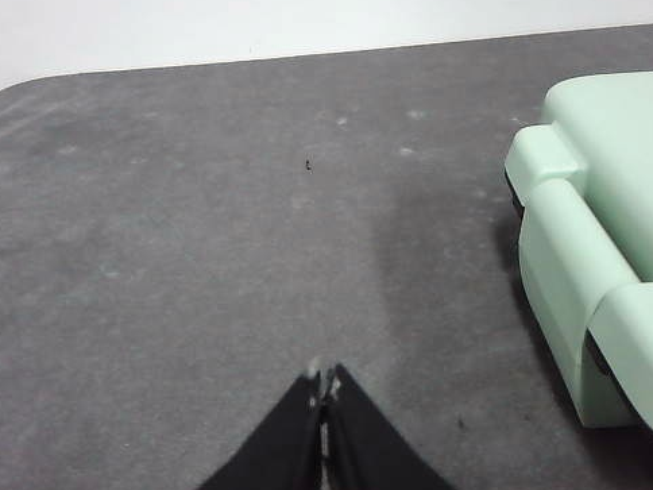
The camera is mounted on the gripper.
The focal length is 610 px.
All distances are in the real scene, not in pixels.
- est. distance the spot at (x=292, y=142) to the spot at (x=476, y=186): 16.2 cm
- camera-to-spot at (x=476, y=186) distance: 41.7 cm
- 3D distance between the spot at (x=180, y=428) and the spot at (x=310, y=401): 18.6 cm
